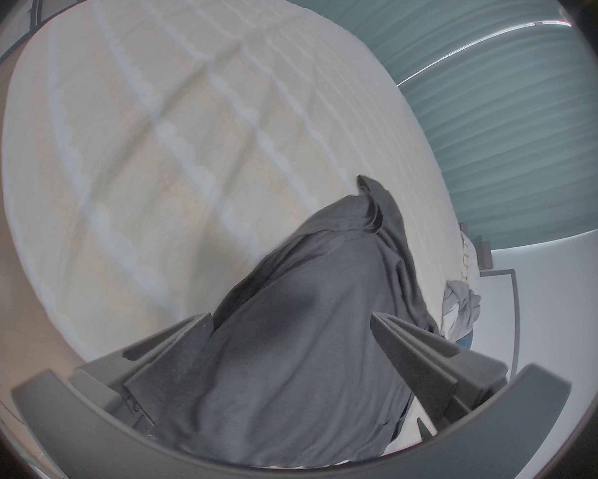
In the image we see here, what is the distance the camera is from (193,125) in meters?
0.111

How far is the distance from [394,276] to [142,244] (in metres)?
0.291

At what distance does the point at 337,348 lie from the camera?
0.169m

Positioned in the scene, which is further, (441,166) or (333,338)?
(441,166)

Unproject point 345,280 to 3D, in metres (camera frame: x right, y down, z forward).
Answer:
(0.051, 0.046, 0.187)

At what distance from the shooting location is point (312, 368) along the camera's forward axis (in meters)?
0.147

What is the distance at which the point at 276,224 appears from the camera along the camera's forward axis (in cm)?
15.0

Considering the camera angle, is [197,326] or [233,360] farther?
[233,360]

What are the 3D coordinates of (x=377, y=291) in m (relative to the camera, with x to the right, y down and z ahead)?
(0.108, 0.072, 0.223)

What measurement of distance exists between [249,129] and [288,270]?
0.133m

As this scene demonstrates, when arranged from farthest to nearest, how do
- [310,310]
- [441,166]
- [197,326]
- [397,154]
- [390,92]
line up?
[441,166] → [390,92] → [397,154] → [310,310] → [197,326]

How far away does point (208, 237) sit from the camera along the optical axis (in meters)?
0.115

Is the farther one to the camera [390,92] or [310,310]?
[390,92]

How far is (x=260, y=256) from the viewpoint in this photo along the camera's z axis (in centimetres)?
13.8

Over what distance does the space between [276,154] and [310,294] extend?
0.136 m

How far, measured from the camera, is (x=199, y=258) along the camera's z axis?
0.360 ft

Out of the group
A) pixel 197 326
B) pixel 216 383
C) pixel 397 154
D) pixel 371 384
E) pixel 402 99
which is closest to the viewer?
pixel 197 326

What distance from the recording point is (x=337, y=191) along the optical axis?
20.3 centimetres

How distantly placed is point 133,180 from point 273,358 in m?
0.170

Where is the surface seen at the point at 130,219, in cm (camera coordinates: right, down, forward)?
(-11.0, -1.2, 8.3)

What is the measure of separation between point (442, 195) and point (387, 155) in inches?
27.55

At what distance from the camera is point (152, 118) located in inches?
3.50
